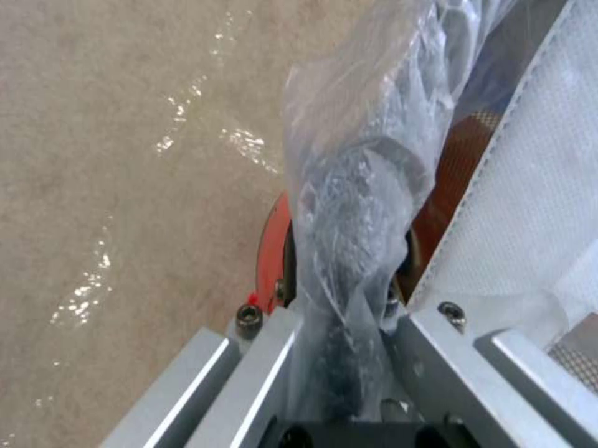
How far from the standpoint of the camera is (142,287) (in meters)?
0.395

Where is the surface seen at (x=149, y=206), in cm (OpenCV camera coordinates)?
(-20.9, -1.8, 42.6)

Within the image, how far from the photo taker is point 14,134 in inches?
15.74

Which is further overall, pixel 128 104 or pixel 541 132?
pixel 128 104

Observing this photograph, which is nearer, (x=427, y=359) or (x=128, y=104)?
(x=427, y=359)

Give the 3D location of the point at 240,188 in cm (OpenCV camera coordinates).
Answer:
(-9.1, -4.1, 47.5)

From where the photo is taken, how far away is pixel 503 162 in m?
0.118

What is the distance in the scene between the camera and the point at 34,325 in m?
0.350

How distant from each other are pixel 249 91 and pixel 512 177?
47.1 cm

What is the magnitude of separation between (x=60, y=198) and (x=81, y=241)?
52mm

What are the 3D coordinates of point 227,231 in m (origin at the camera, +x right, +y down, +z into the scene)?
(-0.105, 0.009, 0.450)

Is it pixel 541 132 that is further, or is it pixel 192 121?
pixel 192 121

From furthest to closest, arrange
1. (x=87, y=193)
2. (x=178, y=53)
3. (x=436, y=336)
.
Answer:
(x=178, y=53), (x=87, y=193), (x=436, y=336)

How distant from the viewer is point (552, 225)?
0.122 metres

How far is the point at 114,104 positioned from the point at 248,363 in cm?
48.5

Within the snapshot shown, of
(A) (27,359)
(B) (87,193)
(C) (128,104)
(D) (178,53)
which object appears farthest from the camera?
(D) (178,53)

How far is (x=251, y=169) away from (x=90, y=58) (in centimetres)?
27.4

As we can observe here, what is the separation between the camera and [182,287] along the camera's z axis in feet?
1.345

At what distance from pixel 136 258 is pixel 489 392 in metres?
0.424

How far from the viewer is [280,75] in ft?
1.842

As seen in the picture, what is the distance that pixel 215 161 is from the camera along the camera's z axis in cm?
47.5

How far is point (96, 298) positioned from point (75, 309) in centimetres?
2.3

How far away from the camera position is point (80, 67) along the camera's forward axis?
45.2cm
